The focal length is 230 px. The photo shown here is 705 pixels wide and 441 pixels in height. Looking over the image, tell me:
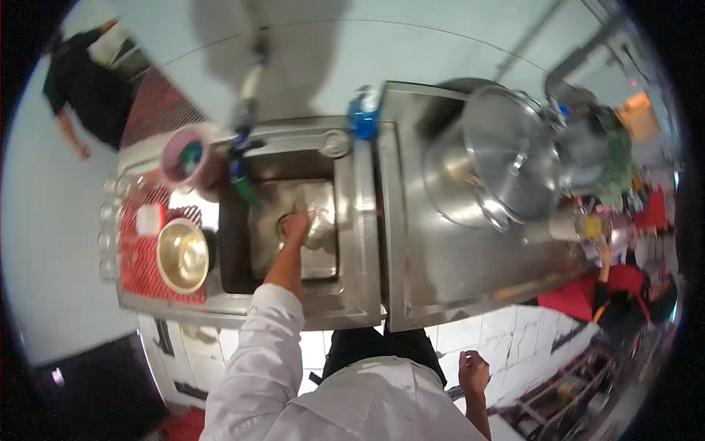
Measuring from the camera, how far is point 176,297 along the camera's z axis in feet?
1.746

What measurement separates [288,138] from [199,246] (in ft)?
1.301

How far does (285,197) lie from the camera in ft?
3.429

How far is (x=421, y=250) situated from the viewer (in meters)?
0.567

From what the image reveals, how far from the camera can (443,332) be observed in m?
1.375

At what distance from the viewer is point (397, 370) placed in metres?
0.345

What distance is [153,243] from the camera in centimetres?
54.2

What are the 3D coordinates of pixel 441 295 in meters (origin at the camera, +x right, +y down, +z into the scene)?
(0.263, 0.208, 0.574)

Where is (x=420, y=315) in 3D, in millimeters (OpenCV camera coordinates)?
(197, 253, 554)

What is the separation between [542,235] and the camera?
1.891 ft

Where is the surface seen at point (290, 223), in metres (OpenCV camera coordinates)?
(-0.158, 0.006, 0.615)

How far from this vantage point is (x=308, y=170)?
1.191 meters

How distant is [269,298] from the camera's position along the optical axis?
39.4cm

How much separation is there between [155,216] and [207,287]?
260 millimetres

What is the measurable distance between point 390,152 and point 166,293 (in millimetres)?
813

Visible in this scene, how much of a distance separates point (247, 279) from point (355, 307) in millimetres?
463
